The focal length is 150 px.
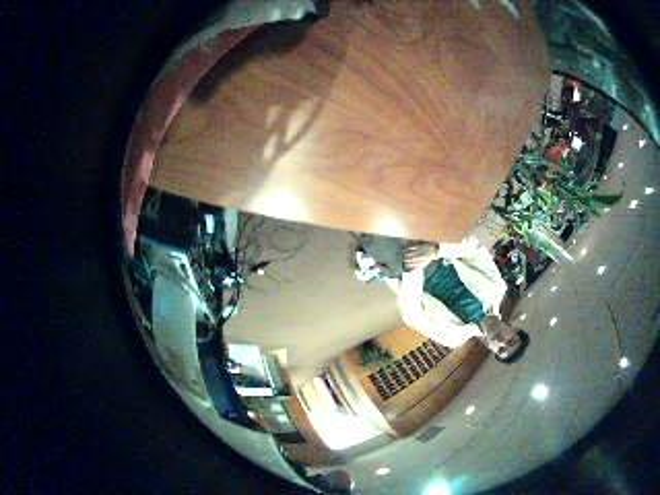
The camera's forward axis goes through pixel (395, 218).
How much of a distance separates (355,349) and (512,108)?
4828 mm

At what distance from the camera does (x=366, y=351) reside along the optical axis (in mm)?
3156

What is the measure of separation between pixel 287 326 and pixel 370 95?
2.290 metres

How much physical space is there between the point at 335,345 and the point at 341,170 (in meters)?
3.798

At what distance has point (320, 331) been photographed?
72.02 inches

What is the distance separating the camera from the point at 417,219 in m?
0.196

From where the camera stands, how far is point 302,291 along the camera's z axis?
3.945 feet

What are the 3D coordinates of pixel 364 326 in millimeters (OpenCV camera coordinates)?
(-623, 2123, 2593)

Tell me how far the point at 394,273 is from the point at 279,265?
35.73 inches

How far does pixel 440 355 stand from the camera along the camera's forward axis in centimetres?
358.9

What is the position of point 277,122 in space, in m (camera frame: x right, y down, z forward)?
(-0.070, -0.056, 0.067)

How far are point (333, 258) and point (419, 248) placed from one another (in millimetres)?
900

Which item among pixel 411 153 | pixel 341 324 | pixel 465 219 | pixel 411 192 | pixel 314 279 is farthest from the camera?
pixel 341 324

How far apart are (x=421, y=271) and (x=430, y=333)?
341 mm

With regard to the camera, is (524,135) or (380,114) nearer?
(380,114)

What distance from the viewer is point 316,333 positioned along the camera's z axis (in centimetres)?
179.5

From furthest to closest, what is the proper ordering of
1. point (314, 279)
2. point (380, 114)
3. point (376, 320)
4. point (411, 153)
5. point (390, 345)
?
1. point (390, 345)
2. point (376, 320)
3. point (314, 279)
4. point (411, 153)
5. point (380, 114)

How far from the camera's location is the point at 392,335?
371.6 centimetres

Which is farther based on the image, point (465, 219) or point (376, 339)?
point (376, 339)

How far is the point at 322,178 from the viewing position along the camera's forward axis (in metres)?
0.104

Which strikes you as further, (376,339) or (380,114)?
(376,339)

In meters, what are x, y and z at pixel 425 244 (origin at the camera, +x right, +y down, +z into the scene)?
(0.115, 0.103, 0.588)

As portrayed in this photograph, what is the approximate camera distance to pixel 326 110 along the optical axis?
0.262 ft
